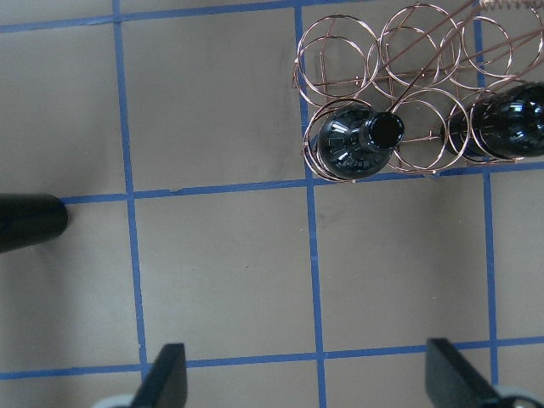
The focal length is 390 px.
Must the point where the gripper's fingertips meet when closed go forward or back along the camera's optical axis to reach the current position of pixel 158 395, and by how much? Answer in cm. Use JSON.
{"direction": "back", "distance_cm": 4.8}

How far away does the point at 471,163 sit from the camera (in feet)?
1.71

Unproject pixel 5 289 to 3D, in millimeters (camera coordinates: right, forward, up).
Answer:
(-379, 545, -123)

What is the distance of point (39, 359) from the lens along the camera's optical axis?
21.59 inches

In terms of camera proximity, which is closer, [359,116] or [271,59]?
[359,116]

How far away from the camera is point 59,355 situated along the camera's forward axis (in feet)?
1.80

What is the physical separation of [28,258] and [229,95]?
14.10 inches

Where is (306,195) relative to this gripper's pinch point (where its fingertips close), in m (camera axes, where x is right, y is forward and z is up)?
(0.029, 0.375, 0.068)

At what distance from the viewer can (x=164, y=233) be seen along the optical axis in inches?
21.21

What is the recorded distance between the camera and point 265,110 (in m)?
0.53

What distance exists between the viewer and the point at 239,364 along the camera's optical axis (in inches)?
21.49

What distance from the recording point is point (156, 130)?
0.53 m

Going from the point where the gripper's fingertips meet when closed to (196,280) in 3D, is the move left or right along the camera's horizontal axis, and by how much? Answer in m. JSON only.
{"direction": "left", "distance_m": 0.121}

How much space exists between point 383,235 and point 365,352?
0.17m

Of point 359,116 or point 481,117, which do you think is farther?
point 481,117

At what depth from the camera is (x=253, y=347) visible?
0.54 m

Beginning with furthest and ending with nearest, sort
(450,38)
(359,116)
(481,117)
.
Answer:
1. (450,38)
2. (481,117)
3. (359,116)

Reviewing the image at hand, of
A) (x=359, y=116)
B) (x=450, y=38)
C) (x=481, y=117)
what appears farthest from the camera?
(x=450, y=38)

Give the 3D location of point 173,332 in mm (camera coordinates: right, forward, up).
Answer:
(-143, 545, -182)

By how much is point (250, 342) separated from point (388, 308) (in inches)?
7.72

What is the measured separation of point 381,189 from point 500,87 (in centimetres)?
20.4

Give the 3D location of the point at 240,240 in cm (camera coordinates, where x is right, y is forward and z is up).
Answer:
(-5.0, 53.8, -5.3)

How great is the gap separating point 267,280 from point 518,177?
36.8 cm

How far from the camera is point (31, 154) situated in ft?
1.76

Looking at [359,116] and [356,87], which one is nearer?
[359,116]

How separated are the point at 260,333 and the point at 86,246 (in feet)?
0.88

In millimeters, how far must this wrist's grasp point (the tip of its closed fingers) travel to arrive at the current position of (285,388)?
436
